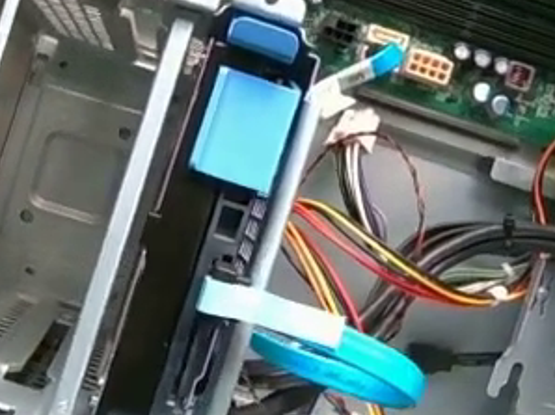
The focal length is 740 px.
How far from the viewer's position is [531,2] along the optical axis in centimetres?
32.9

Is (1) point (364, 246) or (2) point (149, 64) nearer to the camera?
(1) point (364, 246)

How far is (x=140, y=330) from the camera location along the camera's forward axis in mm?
182

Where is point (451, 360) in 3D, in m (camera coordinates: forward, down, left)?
(0.352, 0.069, -0.078)

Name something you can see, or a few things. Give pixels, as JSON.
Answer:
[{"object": "looped blue data cable", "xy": [341, 361]}]

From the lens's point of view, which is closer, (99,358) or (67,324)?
(99,358)

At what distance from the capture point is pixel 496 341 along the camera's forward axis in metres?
0.36

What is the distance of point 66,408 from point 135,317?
28 millimetres

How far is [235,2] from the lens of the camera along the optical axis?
17.5cm

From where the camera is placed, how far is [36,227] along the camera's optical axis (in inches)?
12.64

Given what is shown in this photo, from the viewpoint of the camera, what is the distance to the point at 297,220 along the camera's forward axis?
0.32 metres

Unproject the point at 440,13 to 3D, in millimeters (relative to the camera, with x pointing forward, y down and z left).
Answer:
(324, -83, -69)

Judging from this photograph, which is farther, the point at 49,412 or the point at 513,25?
the point at 513,25

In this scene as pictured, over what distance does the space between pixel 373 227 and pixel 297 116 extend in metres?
0.12

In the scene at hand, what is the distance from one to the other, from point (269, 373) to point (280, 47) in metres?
0.14

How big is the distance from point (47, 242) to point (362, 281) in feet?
0.47

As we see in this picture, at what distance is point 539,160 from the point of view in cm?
32.7

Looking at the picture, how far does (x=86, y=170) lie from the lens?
32.4 cm
